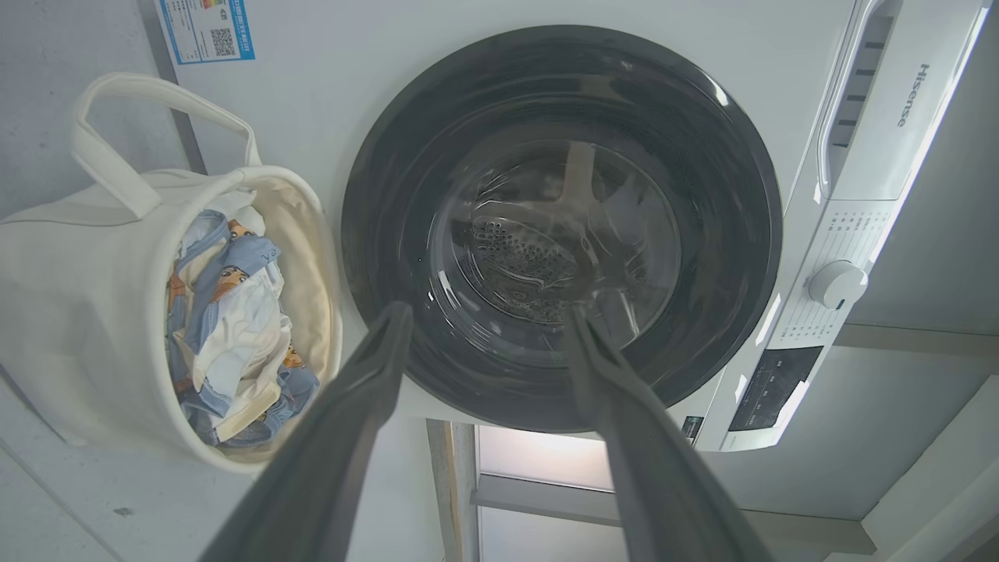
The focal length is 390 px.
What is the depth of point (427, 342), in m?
0.52
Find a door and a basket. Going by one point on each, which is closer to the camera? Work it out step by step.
Door: pixel (734, 235), depth ≈ 39.5 cm
Basket: pixel (71, 312), depth ≈ 26.6 cm
Comparison: 26.6 < 39.5
Closer to the camera: basket
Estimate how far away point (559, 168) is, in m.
0.44
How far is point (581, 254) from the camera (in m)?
0.49
